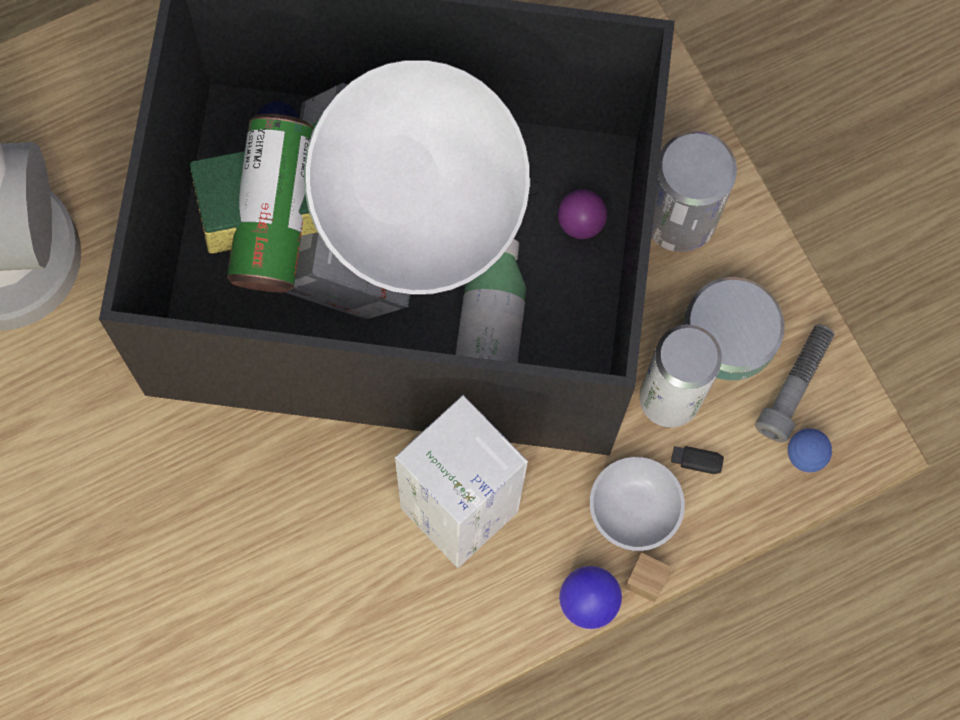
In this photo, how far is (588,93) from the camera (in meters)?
1.579

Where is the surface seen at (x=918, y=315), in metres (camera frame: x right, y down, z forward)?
(0.588, -0.060, 2.486)

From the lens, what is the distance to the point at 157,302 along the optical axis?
5.077 feet

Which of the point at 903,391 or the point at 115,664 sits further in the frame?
the point at 903,391

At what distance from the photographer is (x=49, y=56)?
65.72 inches

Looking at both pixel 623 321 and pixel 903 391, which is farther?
pixel 903 391

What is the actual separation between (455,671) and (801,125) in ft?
4.180

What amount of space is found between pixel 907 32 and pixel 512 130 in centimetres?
132.3

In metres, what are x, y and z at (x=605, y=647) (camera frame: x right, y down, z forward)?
(0.160, 0.365, 2.355)

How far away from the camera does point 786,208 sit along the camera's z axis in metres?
2.525

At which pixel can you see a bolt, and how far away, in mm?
(794, 387), 1570 mm

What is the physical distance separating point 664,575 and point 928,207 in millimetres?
1173

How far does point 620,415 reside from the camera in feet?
4.743

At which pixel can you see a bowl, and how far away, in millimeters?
(416, 177), 1487 millimeters

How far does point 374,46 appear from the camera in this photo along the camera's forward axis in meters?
1.544

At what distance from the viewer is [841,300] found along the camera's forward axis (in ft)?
8.168

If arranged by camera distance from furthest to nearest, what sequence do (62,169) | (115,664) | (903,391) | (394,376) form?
1. (903,391)
2. (62,169)
3. (115,664)
4. (394,376)

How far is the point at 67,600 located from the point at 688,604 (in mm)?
1042

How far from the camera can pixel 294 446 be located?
1574 millimetres
